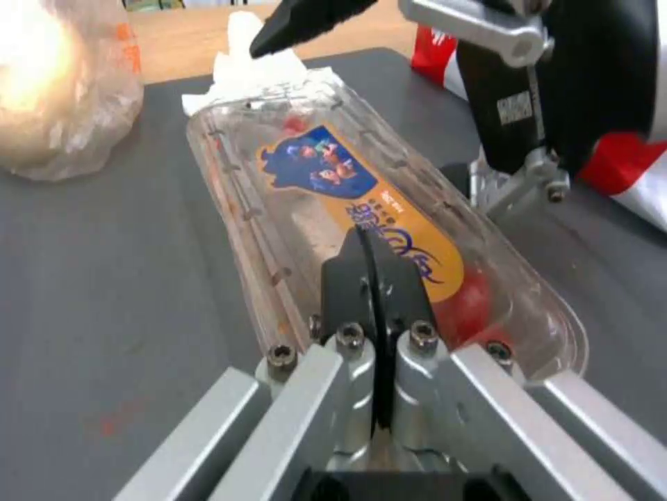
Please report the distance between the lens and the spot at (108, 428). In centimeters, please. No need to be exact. Approx. 13 centimeters
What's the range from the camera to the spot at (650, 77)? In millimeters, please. Approx. 103 millimeters
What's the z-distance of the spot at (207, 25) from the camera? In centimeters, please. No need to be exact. Approx. 49 centimeters
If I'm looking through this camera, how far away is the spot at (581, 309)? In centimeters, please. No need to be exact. Approx. 18 centimeters
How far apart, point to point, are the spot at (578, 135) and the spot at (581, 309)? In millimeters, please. Approx. 89 millimeters
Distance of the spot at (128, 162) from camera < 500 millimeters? Yes
